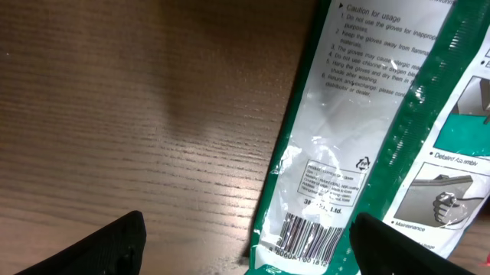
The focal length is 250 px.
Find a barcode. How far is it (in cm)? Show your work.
Position in the image: (308, 241)
Edge pixels: (281, 231), (335, 247)
Apparent size = sqrt((335 - 281)**2 + (247 - 231)**2) = 56 px
Physical size ~ 3.5 cm
Distance from the camera = focal length * physical size / apparent size = 250 * 3.5 / 56 = 15.6 cm
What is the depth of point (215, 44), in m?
0.12
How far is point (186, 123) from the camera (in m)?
0.14
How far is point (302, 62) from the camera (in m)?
0.13
